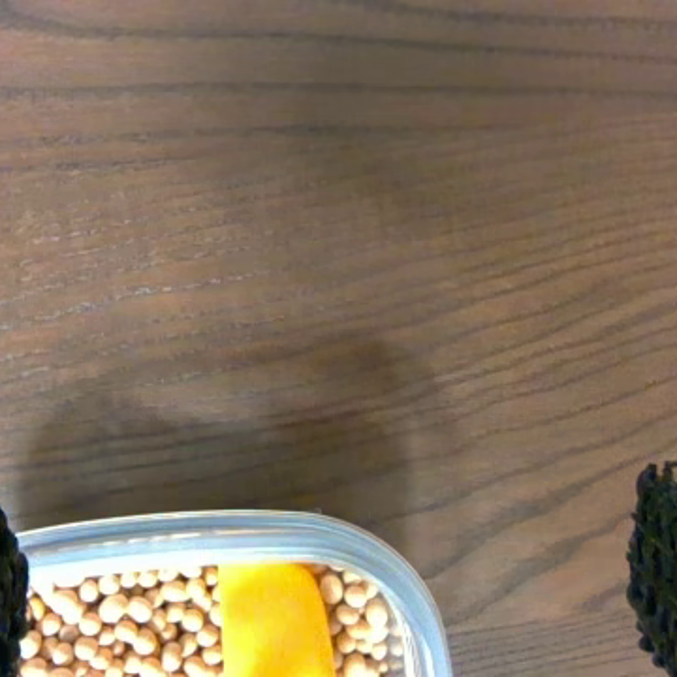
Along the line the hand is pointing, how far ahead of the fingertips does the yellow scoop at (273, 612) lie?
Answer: 4.8 cm.
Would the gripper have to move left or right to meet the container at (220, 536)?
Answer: Left.
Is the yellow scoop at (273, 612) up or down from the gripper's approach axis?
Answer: Down.
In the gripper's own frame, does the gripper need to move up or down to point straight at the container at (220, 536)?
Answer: Down.
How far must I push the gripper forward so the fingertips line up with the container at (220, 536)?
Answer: 5.1 cm.
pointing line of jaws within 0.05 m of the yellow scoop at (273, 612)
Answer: No.
